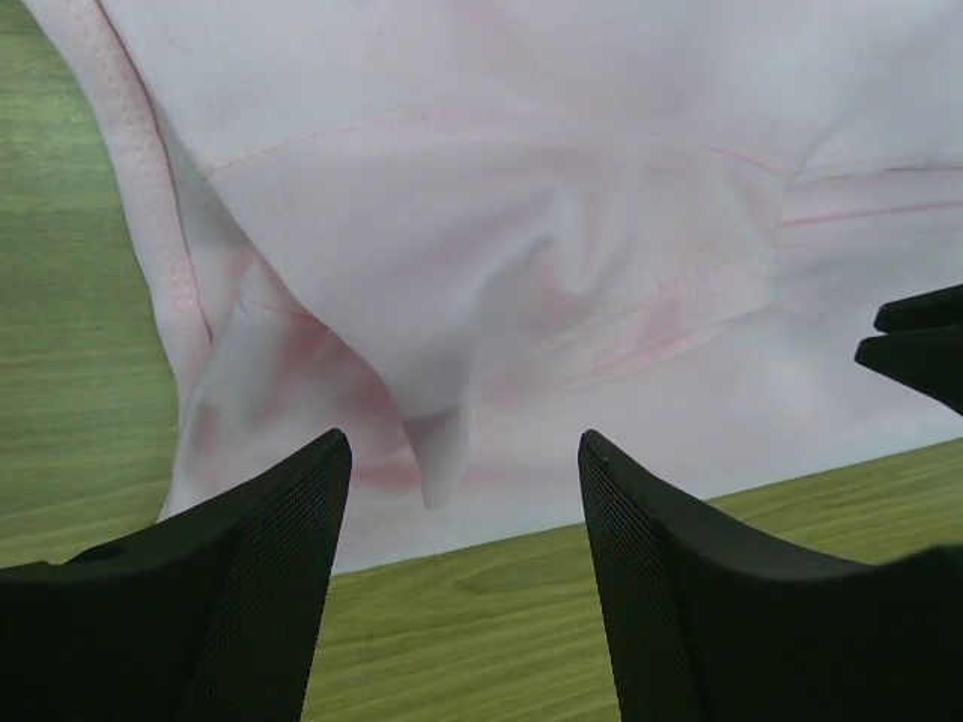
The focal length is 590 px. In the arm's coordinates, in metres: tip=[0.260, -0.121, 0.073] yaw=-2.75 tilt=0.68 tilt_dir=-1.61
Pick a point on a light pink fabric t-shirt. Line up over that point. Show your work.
Light pink fabric t-shirt: pixel (462, 233)
Where the gripper would land: (420, 391)
Offset right in the image ≈ 0.015 m
Offset up in the image ≈ 0.050 m
Image right, in the arm's axes = (cos(yaw), sin(yaw)) = (cos(-2.75), sin(-2.75)) = (-0.924, -0.382)
Image up, in the arm's axes = (-sin(yaw), cos(yaw)) = (0.382, -0.924)
Move = offset right · image right + offset up · image up = 0.015 · (-0.924, -0.382) + 0.050 · (0.382, -0.924) = (0.005, -0.052) m
Goal = tip + move = (0.260, -0.121) + (0.005, -0.052) = (0.265, -0.173) m
Length of the move = √(0.005² + (-0.052)²) = 0.052 m
Lined up before the move (within 0.02 m)? 0.052 ≥ 0.02, so no
